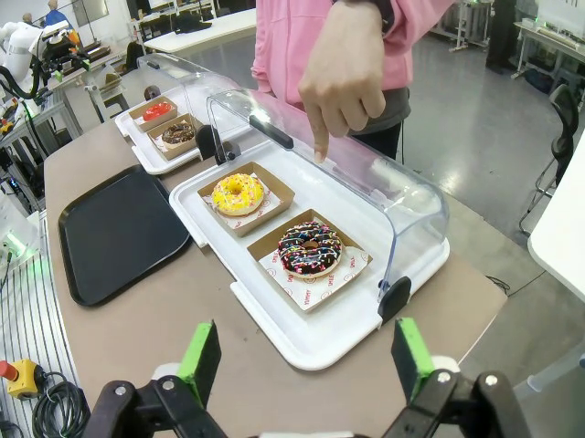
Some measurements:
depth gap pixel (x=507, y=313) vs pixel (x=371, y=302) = 725 millimeters
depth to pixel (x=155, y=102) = 962 millimeters
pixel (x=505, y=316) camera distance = 1165 millimeters
